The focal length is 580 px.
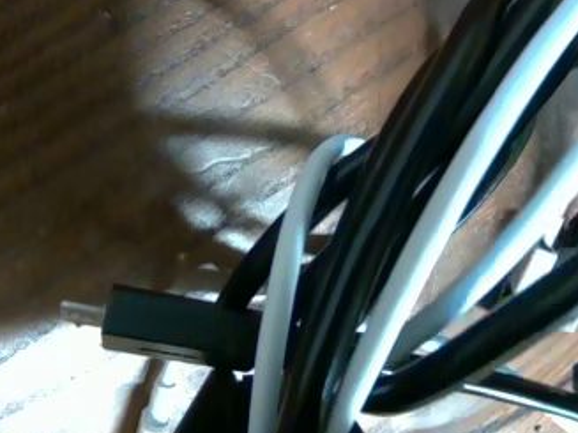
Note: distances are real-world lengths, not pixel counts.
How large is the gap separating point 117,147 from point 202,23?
0.082 feet

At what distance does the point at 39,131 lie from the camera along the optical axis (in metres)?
0.09

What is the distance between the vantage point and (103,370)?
111mm

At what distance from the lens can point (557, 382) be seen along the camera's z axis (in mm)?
192

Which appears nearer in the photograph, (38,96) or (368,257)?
(368,257)

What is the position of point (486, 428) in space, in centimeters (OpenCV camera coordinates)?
(6.2, 6.6, 18.3)

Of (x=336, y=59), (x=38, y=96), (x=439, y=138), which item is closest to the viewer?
(x=439, y=138)

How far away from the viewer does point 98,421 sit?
11.5 centimetres

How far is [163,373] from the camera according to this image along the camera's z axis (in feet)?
0.38

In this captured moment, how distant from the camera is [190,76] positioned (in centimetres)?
9.7

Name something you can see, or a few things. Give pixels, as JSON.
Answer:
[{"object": "cables", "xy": [446, 198]}]

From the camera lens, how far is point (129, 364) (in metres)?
0.11

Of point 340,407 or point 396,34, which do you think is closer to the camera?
point 340,407

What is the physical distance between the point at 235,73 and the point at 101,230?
0.04 meters

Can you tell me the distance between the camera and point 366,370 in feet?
0.22

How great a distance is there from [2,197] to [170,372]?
0.05 meters

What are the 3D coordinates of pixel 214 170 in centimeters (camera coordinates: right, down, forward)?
(-1.4, -0.9, 10.6)
